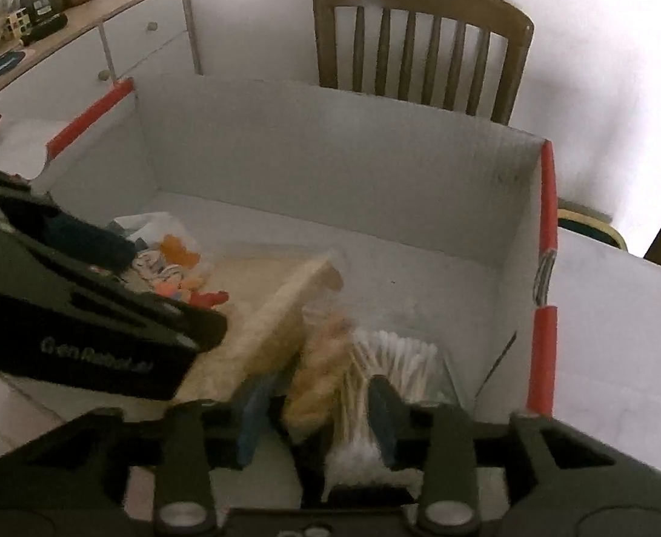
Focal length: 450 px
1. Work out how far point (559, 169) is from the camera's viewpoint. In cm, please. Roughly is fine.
About 100 cm.
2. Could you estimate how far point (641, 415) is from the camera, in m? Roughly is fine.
Estimated at 0.22 m.
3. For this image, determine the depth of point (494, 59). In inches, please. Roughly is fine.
32 in or so.
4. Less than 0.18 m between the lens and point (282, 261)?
no
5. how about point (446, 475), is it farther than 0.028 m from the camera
yes
